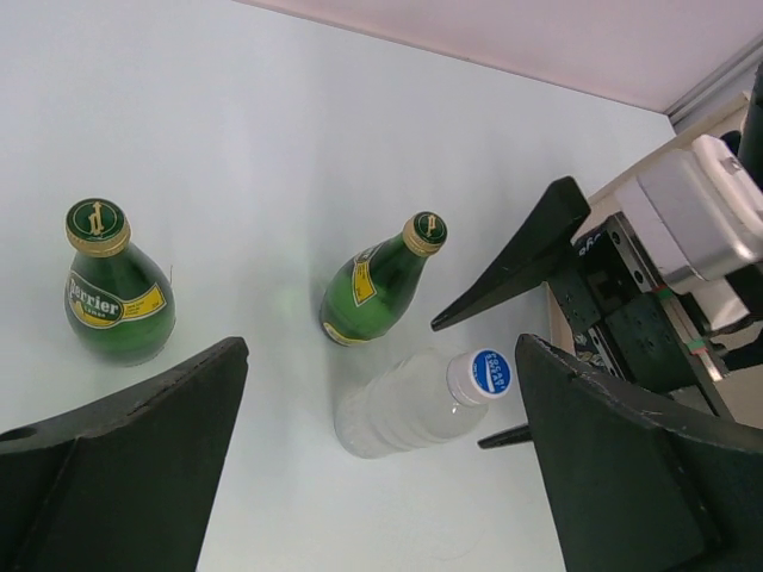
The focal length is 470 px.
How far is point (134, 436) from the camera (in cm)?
8.3
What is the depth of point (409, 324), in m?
0.492
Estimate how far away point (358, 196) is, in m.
0.532
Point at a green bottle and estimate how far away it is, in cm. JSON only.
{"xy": [372, 291], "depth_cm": 36.1}
